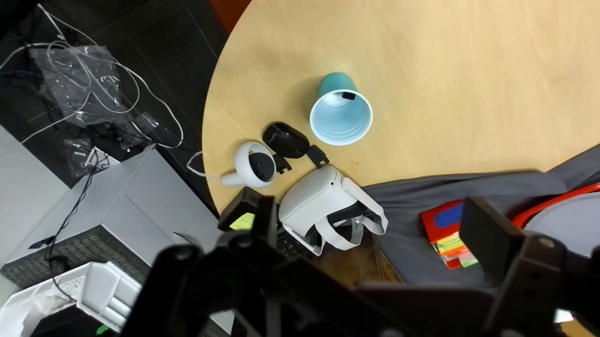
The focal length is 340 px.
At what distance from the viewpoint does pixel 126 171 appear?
135.0cm

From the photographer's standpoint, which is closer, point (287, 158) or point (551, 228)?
point (287, 158)

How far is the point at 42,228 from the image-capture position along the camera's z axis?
4.194 feet

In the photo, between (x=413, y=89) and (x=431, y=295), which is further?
(x=413, y=89)

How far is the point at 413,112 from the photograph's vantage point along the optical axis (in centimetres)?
63.6

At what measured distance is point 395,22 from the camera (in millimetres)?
544

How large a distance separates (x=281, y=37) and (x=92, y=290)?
0.96m

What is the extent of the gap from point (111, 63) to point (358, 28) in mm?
1093

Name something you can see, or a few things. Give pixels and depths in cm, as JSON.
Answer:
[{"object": "controller", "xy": [256, 164], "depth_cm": 66.0}, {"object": "black mouse", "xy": [286, 139], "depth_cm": 63.5}]

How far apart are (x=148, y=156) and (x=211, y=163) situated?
834 millimetres

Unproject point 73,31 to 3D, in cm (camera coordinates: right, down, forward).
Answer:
(-82.3, -49.1, 123.3)

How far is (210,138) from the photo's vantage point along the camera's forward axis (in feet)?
2.17

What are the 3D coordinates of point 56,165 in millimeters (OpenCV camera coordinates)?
(-1081, -13, 1510)

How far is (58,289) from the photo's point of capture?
110.1 cm

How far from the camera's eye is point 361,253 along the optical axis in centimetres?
73.6

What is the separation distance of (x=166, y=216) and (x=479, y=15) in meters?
1.22

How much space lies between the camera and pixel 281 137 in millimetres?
631

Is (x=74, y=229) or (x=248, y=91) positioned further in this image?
(x=74, y=229)
